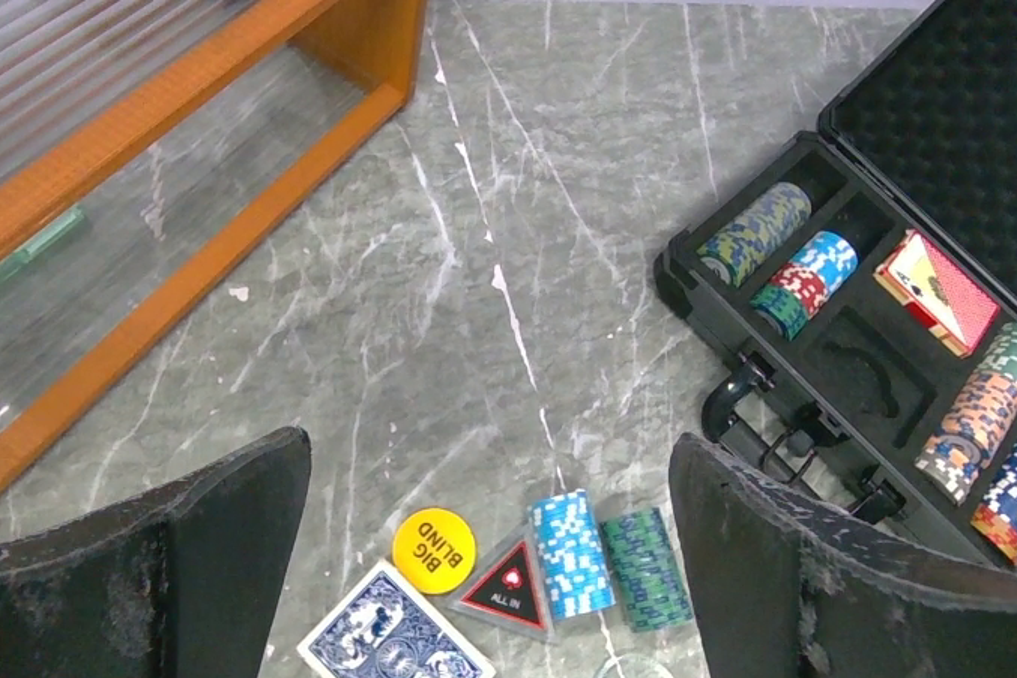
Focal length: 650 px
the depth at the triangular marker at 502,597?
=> 38.6 centimeters.
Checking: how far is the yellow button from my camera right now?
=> 39.3 centimeters.
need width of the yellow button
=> 4.9 centimeters.
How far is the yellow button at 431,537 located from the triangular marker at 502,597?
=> 5.5 centimeters.
